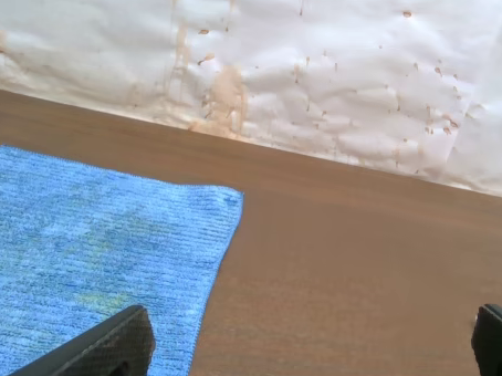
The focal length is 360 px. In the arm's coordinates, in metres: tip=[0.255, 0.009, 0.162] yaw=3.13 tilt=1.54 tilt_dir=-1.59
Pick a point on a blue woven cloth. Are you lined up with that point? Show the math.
Blue woven cloth: pixel (89, 239)
Where the gripper would land if it went straight down: below the image
Gap right in the image ≈ -0.181 m
Gap up in the image ≈ 0.193 m
Image right, in the arm's axes = (cos(yaw), sin(yaw)) = (cos(3.13), sin(3.13)) = (-1.000, 0.012)
Image up, in the arm's axes = (-sin(yaw), cos(yaw)) = (-0.012, -1.000)
Move = gap right · image right + gap up · image up = -0.181 · (-1.000, 0.012) + 0.193 · (-0.012, -1.000) = (0.179, -0.195) m
New position = tip + move = (0.255, 0.009) + (0.179, -0.195) = (0.434, -0.186) m
Length of the move = √(0.179² + (-0.195)²) = 0.265 m
Lined up (within 0.02 m)? 0.265 ≥ 0.02, so no
